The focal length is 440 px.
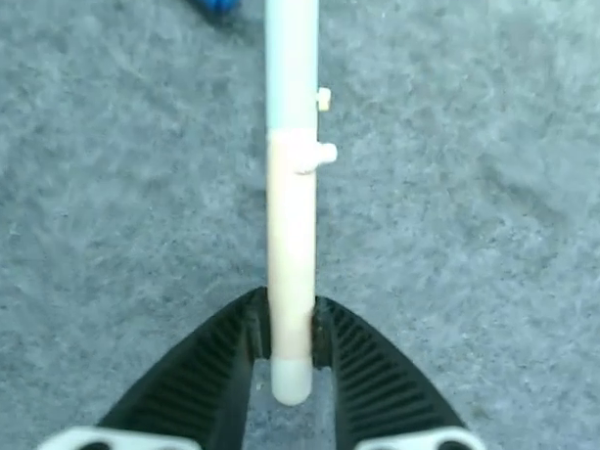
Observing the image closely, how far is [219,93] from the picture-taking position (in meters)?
0.131

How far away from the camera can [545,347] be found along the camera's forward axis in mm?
156

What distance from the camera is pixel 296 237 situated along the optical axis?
112mm

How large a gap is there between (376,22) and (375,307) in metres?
0.091

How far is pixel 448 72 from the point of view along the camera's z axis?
0.420 feet

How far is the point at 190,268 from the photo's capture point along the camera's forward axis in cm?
14.9

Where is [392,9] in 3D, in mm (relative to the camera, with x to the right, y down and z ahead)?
(26, -61, 123)

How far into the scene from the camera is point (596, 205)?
0.140 meters

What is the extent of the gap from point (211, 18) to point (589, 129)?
0.117m

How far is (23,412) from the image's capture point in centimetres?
16.9

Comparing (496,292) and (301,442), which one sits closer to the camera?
(496,292)

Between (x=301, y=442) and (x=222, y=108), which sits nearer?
(x=222, y=108)

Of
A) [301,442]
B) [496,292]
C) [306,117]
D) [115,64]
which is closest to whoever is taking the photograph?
[306,117]

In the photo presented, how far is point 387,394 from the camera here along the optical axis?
0.289 feet

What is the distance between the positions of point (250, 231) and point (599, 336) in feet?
0.425

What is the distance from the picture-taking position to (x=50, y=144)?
0.136 metres

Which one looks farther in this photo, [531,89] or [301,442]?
[301,442]

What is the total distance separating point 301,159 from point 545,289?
0.333 feet

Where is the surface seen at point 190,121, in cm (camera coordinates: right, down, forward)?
(-3.3, -3.1, 13.3)

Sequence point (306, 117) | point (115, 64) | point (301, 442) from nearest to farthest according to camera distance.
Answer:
point (306, 117), point (115, 64), point (301, 442)

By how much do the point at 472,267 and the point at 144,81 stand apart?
119 millimetres

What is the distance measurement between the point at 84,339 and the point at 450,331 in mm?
129

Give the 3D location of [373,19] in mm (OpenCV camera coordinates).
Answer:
(21, -58, 124)
